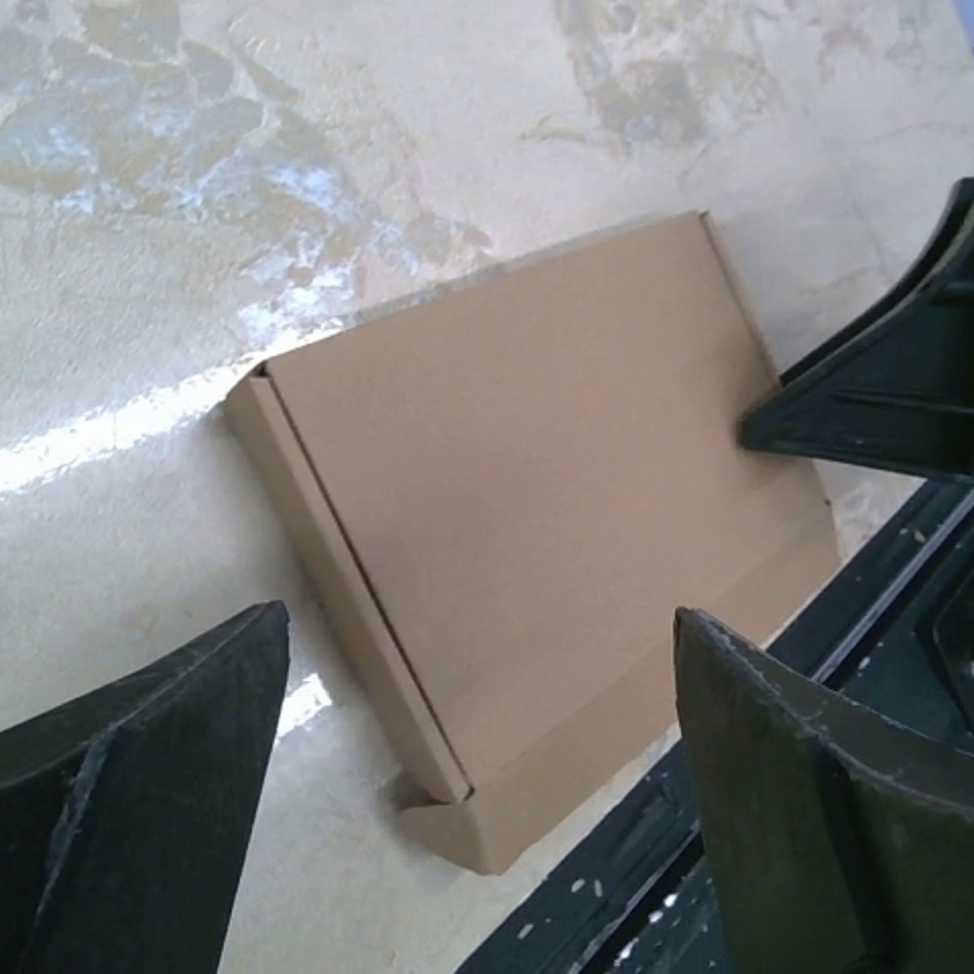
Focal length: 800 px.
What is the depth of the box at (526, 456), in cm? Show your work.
True size: about 15.8 cm
Endpoints: (456, 291), (650, 744)
Apparent size = sqrt((650 - 456)^2 + (744 - 291)^2) = 493 px
Distance from the camera = focal length * true size / apparent size = 800 * 15.8 / 493 = 25.6 cm
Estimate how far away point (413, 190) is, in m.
0.277
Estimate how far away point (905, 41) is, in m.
0.501
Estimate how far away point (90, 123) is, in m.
0.221
